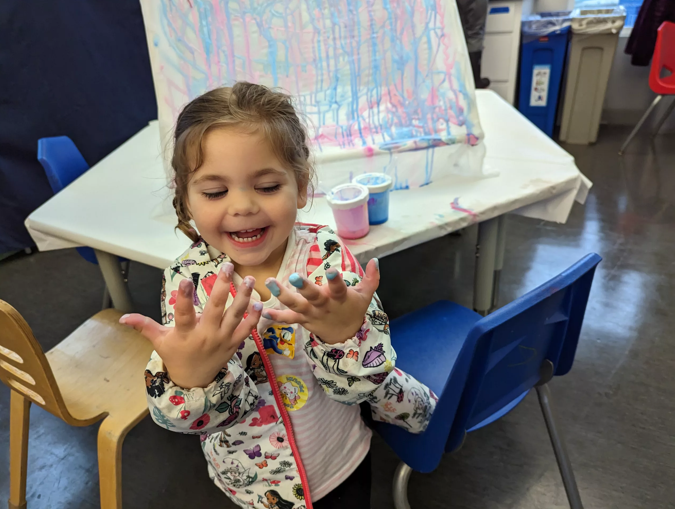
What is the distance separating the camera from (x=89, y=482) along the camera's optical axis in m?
1.40

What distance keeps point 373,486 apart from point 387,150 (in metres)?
0.96

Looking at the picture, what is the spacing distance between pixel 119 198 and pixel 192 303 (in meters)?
1.08

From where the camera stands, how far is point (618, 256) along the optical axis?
2209mm

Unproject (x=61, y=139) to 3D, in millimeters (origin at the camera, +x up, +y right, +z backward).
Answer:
(429, -1029, -1712)

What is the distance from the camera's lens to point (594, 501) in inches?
48.3

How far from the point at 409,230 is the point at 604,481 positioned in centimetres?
90

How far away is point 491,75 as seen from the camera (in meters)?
3.87

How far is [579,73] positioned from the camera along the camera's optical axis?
11.3 ft

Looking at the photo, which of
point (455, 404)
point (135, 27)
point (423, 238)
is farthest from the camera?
point (135, 27)

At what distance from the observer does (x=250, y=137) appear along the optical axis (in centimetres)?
66

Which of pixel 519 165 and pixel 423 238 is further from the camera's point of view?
pixel 519 165

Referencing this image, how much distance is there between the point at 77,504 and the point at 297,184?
124 cm

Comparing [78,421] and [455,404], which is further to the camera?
[78,421]

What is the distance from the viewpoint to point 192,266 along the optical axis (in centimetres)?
76

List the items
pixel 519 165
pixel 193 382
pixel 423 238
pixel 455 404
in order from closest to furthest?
pixel 193 382 → pixel 455 404 → pixel 423 238 → pixel 519 165

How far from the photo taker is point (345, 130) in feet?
4.42

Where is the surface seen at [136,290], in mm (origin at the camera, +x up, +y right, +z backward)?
(-178, -981, -2243)

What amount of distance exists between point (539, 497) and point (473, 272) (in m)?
1.12

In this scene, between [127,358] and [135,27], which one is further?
[135,27]

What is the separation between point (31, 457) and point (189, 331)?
1.37 metres

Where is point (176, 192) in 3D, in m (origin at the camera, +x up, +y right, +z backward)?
(0.10, -0.27, -0.77)

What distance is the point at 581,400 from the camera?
4.95ft
